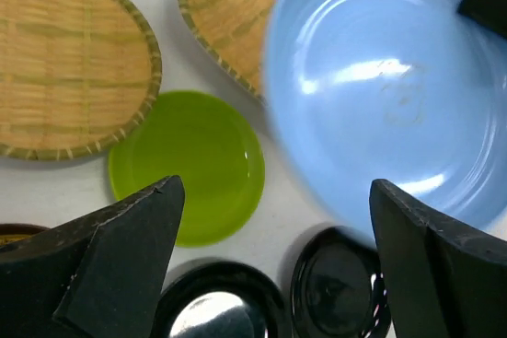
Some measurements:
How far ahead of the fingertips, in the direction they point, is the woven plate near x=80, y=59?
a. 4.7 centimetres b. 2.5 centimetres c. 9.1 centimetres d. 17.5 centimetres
d.
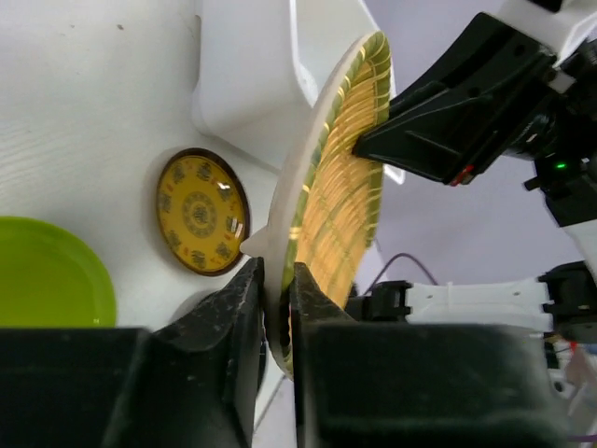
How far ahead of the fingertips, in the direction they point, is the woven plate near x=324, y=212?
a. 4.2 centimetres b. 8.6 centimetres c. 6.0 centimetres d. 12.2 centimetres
c.
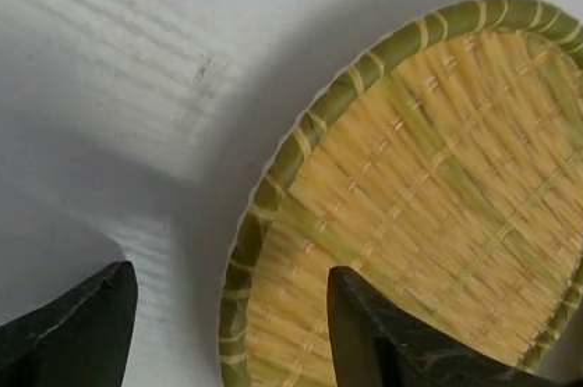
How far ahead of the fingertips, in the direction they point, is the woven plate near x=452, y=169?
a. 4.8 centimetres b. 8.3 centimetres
a.
